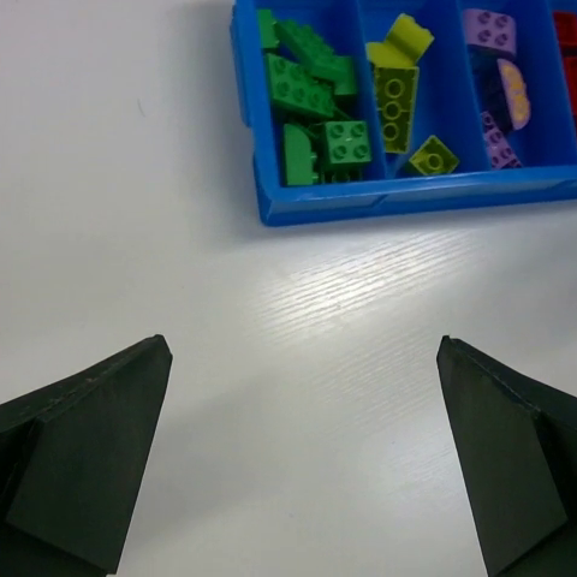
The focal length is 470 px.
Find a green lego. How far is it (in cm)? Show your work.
Position in the image: (296, 93)
Endpoints: (289, 111), (305, 71)
Apparent span = √((305 − 289)² + (111 − 71)²) = 43 px
Actual span ≈ 3.2 cm
Distance = focal length × actual span ÷ apparent span = 470 × 3.2 ÷ 43 = 35.0 cm
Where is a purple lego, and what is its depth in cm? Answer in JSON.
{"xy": [491, 30], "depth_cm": 38.6}
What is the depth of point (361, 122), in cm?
34.9
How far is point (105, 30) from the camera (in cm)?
36.2
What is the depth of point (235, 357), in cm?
35.5
